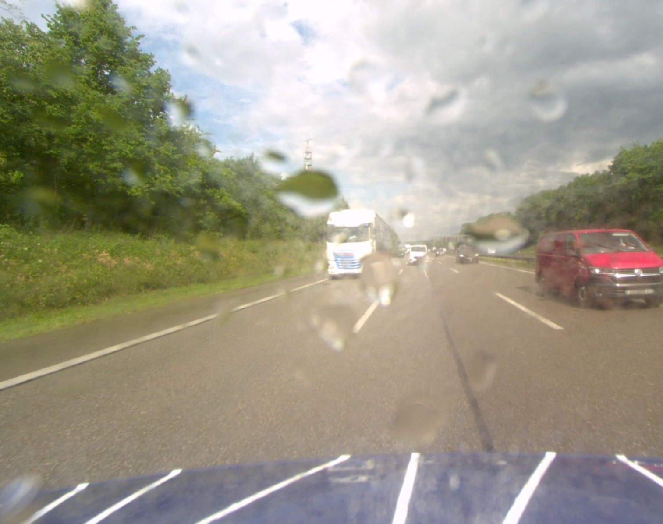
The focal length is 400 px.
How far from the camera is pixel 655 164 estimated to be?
157 ft

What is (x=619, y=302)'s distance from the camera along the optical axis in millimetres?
9082

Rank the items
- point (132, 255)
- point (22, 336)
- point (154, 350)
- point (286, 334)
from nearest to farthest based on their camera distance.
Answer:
point (154, 350) → point (286, 334) → point (22, 336) → point (132, 255)

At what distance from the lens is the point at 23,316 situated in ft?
44.1

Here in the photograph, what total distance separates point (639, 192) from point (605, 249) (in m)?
57.1

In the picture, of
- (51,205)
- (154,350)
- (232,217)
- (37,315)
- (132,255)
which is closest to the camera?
(154,350)

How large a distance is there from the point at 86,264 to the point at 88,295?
90.4 inches

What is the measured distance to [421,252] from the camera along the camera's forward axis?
39.5m

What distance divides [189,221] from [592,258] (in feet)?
86.6

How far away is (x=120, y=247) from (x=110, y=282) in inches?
136

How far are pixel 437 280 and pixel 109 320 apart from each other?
13275 millimetres

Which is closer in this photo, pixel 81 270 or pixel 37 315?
pixel 37 315

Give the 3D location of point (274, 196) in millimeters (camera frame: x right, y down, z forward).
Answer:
(-6193, -7931, 51172)

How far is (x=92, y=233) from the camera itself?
22.9m

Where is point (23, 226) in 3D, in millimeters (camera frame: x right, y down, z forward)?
(-12599, -1533, 20241)

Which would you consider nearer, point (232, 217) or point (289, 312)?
point (289, 312)

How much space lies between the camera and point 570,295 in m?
9.17

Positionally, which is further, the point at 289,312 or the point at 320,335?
the point at 289,312

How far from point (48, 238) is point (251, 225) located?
25.7 metres

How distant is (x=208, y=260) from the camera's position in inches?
974

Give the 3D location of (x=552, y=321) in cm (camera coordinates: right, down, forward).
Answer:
(473, 129, 773)

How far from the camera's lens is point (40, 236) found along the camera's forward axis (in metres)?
19.0

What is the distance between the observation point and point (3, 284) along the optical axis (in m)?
13.8
